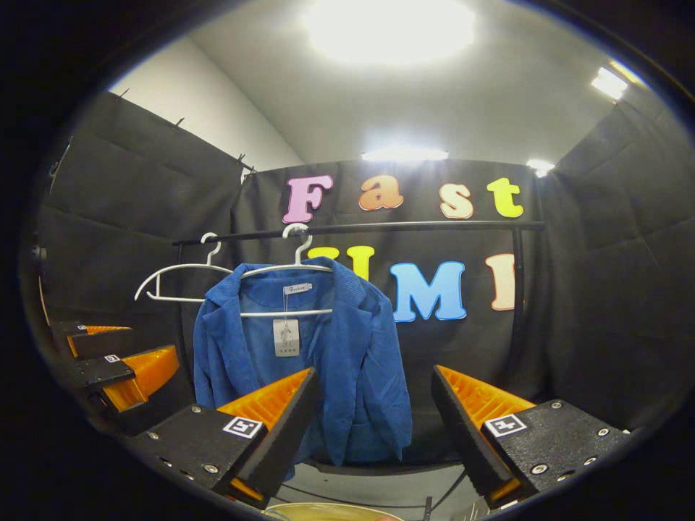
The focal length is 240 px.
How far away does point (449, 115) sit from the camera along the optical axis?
1799 mm

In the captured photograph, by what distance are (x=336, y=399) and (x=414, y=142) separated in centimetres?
284.4

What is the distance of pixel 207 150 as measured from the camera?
1017mm

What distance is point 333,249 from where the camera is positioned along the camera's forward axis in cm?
110.5

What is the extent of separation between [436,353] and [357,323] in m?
0.642

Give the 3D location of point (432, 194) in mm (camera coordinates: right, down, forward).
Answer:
(430, -393, 1092)

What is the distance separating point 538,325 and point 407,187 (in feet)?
3.345

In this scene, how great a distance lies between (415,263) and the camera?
1.011m

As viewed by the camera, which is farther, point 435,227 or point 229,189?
point 229,189

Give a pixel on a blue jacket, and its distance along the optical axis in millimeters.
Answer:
(353, 362), 423 millimeters

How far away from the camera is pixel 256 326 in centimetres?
39.4

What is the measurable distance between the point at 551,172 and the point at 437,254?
864 millimetres

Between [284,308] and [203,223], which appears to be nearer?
[284,308]

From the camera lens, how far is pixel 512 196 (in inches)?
38.33

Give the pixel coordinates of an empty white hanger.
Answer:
[179, 278]

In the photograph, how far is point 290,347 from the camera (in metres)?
0.411

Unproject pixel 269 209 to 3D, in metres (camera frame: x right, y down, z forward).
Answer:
(-0.438, -0.320, 1.210)

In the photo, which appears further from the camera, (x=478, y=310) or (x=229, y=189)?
(x=229, y=189)

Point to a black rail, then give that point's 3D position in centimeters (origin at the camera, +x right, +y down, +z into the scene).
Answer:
(360, 229), at (2.3, -6.4, 41.1)

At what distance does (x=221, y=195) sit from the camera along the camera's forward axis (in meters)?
1.132
